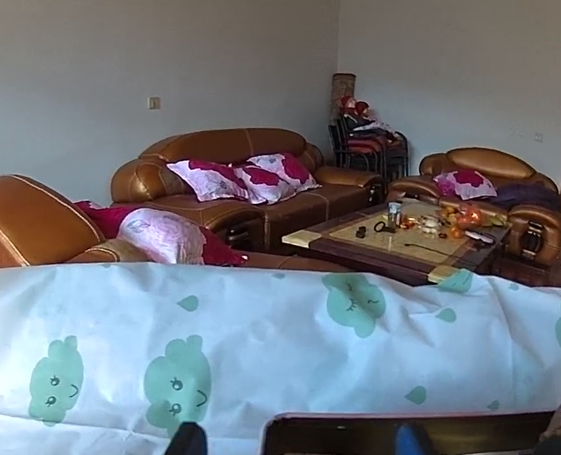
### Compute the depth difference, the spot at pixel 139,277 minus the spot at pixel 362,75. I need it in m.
approx. -4.16 m

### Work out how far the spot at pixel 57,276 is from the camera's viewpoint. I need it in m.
approx. 0.28 m

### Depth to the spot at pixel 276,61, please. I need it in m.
approx. 3.73 m

